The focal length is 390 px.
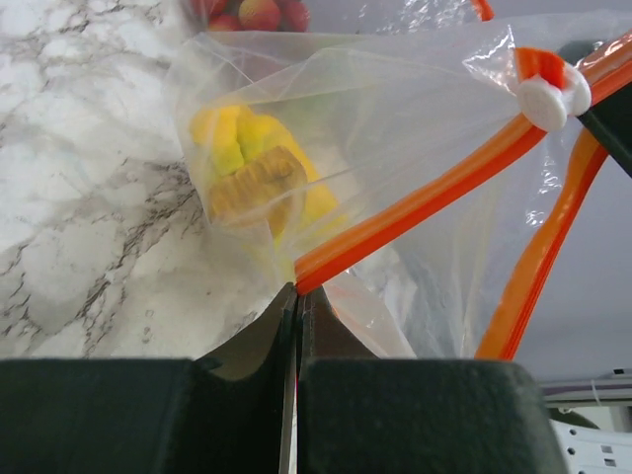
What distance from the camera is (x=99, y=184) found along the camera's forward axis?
0.268 m

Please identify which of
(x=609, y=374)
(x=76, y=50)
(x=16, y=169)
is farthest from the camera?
(x=609, y=374)

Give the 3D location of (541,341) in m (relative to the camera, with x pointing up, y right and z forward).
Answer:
(-0.172, 0.387, 0.669)

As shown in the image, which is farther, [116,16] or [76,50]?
[116,16]

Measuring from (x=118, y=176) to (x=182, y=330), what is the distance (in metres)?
0.122

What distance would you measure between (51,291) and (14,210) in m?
0.052

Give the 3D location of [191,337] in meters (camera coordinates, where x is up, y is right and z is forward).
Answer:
(-0.072, -0.097, 0.292)

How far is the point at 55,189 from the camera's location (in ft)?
0.804

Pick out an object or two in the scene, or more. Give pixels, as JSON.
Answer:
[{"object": "zip-top bag", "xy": [395, 110]}]

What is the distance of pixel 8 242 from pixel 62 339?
0.063 meters

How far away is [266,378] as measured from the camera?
59 millimetres

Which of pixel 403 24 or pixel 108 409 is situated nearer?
pixel 108 409

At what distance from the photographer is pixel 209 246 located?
0.329m

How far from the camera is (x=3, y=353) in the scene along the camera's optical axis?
20.3cm

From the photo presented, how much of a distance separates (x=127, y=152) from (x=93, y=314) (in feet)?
0.407

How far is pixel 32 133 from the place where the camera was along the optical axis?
24.3cm

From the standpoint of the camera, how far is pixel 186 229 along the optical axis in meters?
0.316

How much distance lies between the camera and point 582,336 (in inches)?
25.08
